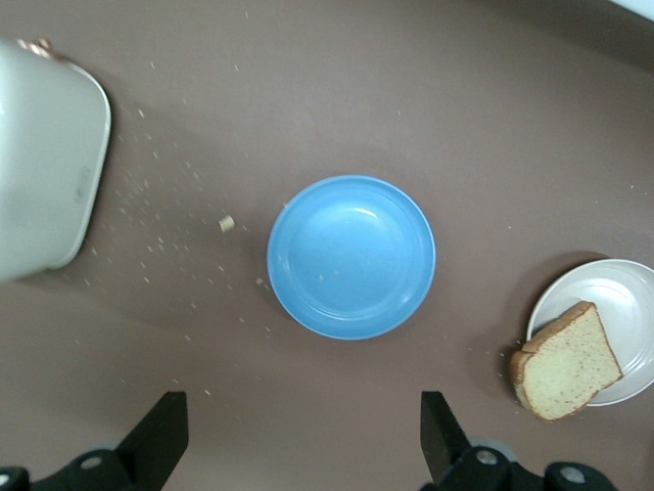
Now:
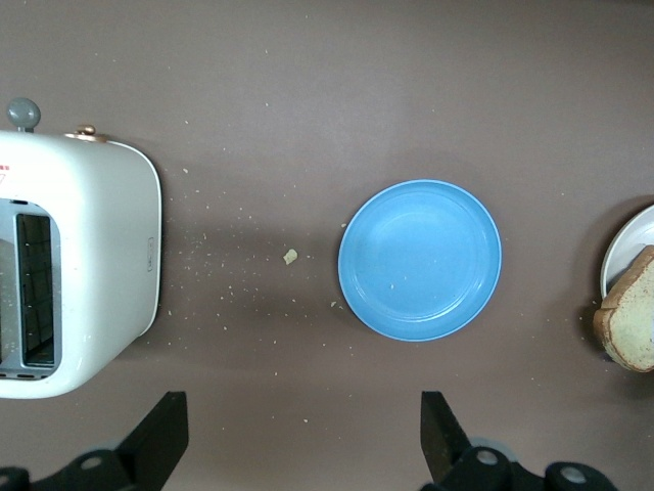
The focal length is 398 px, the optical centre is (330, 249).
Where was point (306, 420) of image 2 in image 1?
[207, 392]
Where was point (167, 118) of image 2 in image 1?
[133, 56]
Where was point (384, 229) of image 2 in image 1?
[325, 219]
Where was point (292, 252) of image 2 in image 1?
[230, 220]
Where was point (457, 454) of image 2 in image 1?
on the gripper
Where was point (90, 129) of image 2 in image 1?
[45, 43]
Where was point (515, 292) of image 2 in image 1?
[443, 313]
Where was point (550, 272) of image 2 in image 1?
[481, 302]
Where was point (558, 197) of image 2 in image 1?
[504, 230]
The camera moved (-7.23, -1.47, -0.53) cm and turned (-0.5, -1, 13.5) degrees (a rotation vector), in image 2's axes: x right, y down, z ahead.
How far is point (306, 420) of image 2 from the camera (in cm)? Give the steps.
In image 1: (207, 392)
Lens distortion: small
Corrected for the turn = (207, 392) rotated by (0.5, 1, -13.5) degrees = (251, 411)
Parallax in x = 251 - 306 = -55 px
Pixels from centre = 251 - 330 = -79 px
Depth = (focal length × move right - pixels from centre × move ahead) / parallax = (398 × (-7.23) - (-79) × (-0.53)) / (-55) = (-2877.54 - 41.87) / (-55) = -2919.41 / (-55) = 53.1 cm
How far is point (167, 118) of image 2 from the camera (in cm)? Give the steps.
In image 1: (133, 56)
Lens distortion: small
Corrected for the turn = (133, 56) rotated by (0.5, 1, -13.5) degrees = (101, 104)
Parallax in x = 101 - 167 = -66 px
Pixels from centre = 101 - 330 = -229 px
Depth = (focal length × move right - pixels from centre × move ahead) / parallax = (398 × (-7.23) - (-229) × (-0.53)) / (-66) = (-2877.54 - 121.37) / (-66) = -2998.91 / (-66) = 45.4 cm
